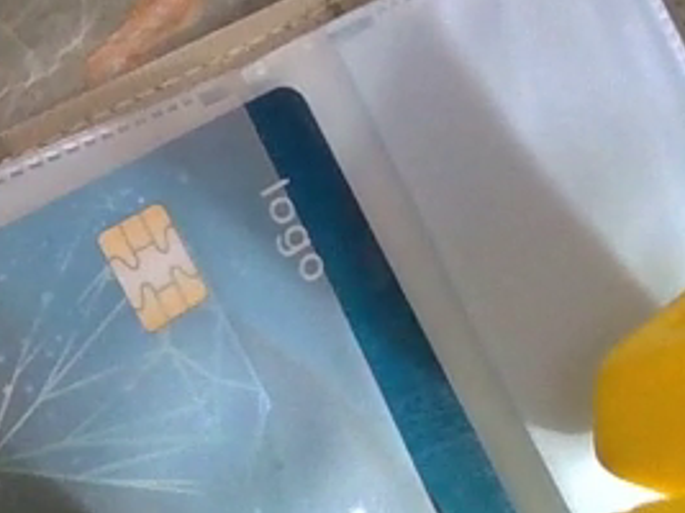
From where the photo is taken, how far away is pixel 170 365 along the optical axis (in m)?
0.10

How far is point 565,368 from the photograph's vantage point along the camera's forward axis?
0.13 m

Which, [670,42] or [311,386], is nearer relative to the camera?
[311,386]

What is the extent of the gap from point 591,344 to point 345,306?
3.9cm

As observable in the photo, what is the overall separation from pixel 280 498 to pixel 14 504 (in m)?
0.03

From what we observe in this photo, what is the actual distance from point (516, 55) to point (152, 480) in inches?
2.93

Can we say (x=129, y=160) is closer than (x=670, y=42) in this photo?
Yes

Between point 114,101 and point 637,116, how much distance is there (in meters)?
0.08

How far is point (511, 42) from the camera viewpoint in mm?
137

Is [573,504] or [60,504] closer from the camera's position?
[60,504]

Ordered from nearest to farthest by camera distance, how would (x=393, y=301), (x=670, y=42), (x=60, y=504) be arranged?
(x=60, y=504) < (x=393, y=301) < (x=670, y=42)

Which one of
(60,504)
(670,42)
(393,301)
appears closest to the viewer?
(60,504)

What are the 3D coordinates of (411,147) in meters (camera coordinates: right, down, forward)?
(0.008, -0.013, 0.125)

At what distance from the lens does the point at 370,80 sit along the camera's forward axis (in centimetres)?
12.4

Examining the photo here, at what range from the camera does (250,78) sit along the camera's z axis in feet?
0.38

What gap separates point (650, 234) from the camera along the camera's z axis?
144 mm

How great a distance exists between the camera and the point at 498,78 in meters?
0.13

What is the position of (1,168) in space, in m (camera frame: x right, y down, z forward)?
(-0.035, -0.009, 0.101)

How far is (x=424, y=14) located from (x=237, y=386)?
55 millimetres

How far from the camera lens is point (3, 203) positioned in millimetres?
99

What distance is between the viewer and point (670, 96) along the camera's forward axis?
0.15 metres

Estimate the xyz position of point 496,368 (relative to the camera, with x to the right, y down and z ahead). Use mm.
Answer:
(19, 14, 126)

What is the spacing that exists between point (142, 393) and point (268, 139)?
32 mm
